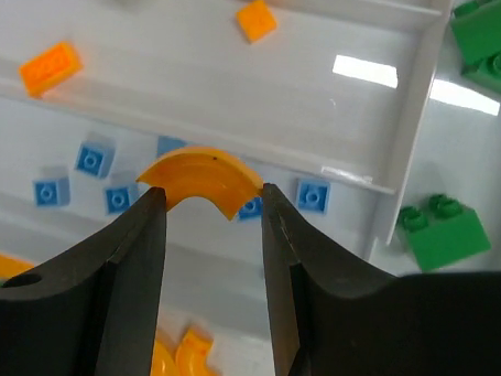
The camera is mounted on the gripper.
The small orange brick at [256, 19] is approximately 0.6 in in width.
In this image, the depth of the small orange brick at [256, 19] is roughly 8.7 in.
